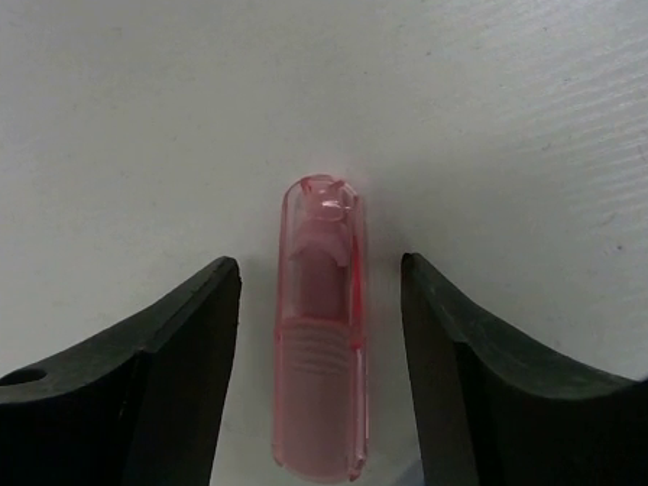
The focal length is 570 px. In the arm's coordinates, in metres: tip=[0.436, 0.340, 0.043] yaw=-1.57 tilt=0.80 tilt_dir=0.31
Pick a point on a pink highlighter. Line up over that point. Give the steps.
Pink highlighter: pixel (320, 327)
Where the gripper would land: (319, 267)
Error right in the picture ≈ 0.001 m
Error up in the picture ≈ -0.014 m
Picture right, in the arm's axes = (cos(yaw), sin(yaw)) = (cos(-1.57), sin(-1.57)) = (0.001, -1.000)
Picture up, in the arm's axes = (-sin(yaw), cos(yaw)) = (1.000, 0.001)
Move = error right × picture right + error up × picture up = 0.001 × (0.001, -1.000) + (-0.014) × (1.000, 0.001) = (-0.014, -0.001) m
Target = tip + move = (0.436, 0.340) + (-0.014, -0.001) = (0.422, 0.339) m
Distance to move = √((-0.014)² + (-0.001)²) = 0.014 m
Lined up before moving (within 0.02 m)? 0.014 < 0.02, so yes
